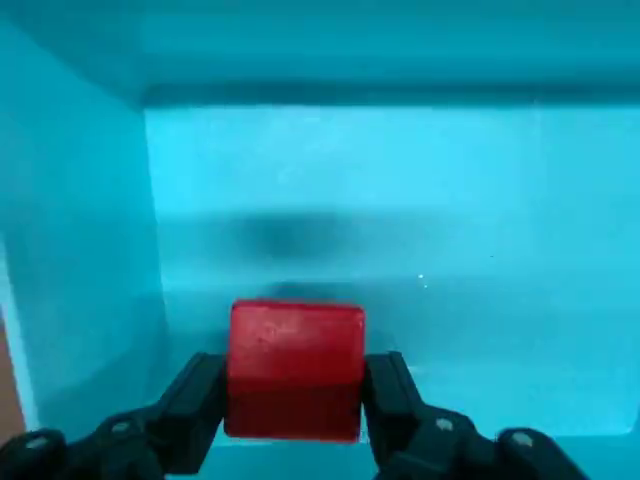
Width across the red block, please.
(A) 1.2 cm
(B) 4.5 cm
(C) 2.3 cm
B
